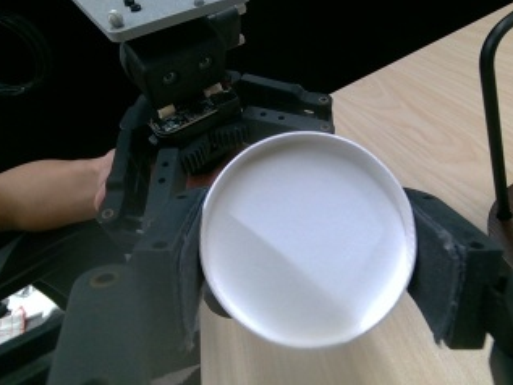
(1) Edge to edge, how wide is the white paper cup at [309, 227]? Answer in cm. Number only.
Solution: 5.1
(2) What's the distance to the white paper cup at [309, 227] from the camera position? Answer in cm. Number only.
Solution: 8.4
